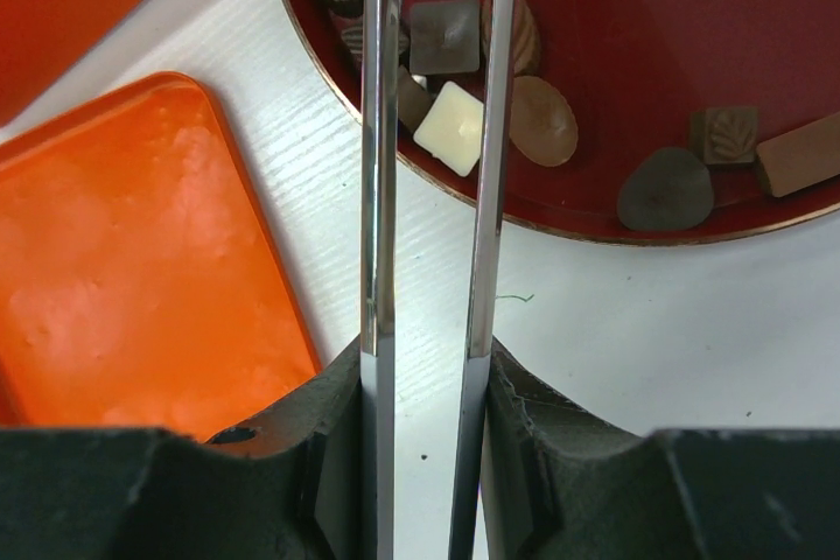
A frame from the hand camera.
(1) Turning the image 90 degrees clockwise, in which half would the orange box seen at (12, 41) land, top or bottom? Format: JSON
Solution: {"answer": "top"}
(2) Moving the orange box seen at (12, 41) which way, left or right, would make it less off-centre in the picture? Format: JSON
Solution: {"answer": "right"}
